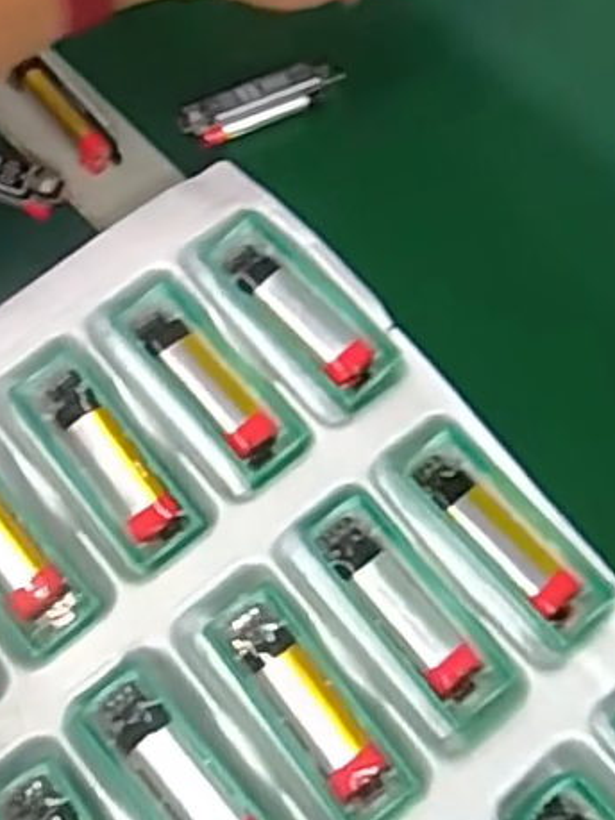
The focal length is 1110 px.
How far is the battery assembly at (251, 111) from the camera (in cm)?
45.8
